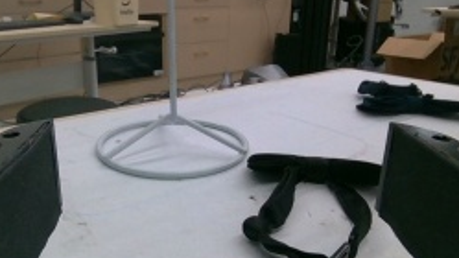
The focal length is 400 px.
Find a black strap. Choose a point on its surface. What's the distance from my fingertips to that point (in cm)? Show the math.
Where the fingertips would meet: at (213, 149), depth ~ 11.4 cm
Black strap: at (317, 170), depth ~ 29.1 cm
Ahead = object depth - fingertip depth = 29.1 - 11.4 = 17.7 cm
Right of the fingertips ~ 9.2 cm
Down from the fingertips ~ 2.7 cm
Total distance = sqrt(ahead**2 + right**2 + down**2) = sqrt(17.7**2 + 9.2**2 + 2.7**2) = 20.1 cm
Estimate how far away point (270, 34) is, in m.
3.487
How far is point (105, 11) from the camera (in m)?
1.646
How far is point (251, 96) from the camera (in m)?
0.536
